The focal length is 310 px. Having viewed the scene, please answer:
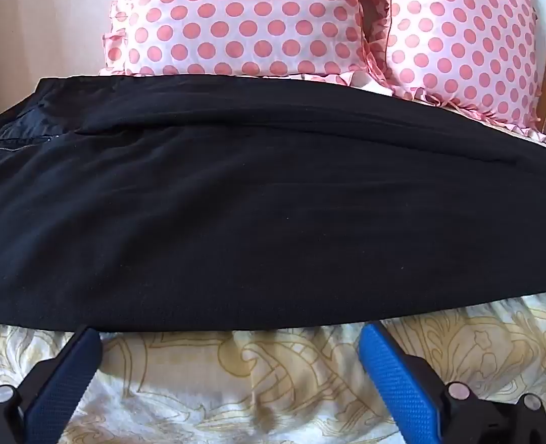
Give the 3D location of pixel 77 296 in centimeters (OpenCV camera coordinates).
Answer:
(-7.9, 3.0, 10.5)

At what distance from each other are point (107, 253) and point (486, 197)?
26.8cm

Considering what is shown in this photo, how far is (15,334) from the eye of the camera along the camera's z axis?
0.301 ft

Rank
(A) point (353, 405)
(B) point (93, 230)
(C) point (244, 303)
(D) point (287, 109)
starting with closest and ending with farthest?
(A) point (353, 405)
(C) point (244, 303)
(B) point (93, 230)
(D) point (287, 109)

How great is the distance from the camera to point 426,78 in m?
0.453

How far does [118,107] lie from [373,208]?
26.7 cm

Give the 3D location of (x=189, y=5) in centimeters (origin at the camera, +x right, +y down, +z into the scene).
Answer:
(-11.8, -34.6, 39.1)

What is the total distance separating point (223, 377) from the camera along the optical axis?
0.316 ft

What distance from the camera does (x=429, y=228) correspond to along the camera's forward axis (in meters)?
0.171

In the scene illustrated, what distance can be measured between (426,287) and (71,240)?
0.174m

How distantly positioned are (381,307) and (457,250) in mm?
73

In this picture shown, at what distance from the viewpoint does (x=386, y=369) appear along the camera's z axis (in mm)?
87

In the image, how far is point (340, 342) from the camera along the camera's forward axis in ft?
0.359

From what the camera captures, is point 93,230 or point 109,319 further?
point 93,230

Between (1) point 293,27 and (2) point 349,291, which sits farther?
(1) point 293,27

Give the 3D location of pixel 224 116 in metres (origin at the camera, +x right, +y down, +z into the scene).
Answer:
(-0.040, -0.091, 0.254)

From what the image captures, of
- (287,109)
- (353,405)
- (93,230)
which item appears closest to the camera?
(353,405)

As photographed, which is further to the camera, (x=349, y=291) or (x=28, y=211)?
(x=28, y=211)

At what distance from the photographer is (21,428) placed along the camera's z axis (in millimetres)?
43

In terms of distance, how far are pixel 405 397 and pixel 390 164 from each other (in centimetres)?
19.1

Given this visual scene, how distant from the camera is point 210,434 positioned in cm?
10.4

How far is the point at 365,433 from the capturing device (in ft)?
0.339
